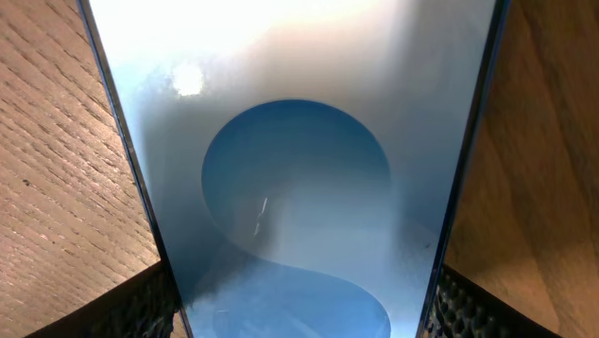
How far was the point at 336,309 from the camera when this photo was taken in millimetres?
89

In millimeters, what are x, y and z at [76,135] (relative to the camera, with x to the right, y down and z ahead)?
(-55, -8, 75)

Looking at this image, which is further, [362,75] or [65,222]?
[65,222]

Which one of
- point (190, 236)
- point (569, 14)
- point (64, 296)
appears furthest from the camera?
point (64, 296)

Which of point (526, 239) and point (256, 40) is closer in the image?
point (256, 40)

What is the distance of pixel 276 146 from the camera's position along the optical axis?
70 millimetres

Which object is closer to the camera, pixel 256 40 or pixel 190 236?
pixel 256 40

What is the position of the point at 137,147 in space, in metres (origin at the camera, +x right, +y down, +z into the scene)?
(-0.037, -0.005, 0.071)

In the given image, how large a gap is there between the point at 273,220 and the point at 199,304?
0.04 metres

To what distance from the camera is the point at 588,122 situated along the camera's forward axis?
0.07 m

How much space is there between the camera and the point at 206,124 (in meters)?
0.07

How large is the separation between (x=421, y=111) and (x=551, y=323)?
9.9 cm

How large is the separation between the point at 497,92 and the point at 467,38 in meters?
0.02

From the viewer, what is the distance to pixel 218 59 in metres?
0.06

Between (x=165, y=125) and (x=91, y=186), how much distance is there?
1.27 inches

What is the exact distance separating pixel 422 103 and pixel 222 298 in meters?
0.07

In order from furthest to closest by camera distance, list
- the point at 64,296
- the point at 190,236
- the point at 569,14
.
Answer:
the point at 64,296 > the point at 190,236 > the point at 569,14

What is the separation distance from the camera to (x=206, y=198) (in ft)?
0.25

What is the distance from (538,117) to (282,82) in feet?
0.20

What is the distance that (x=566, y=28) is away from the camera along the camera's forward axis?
0.06m

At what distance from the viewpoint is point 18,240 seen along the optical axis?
0.299ft

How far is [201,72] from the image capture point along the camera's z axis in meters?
0.06

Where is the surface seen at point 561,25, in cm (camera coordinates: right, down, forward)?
(5.3, -2.9, 6.1)
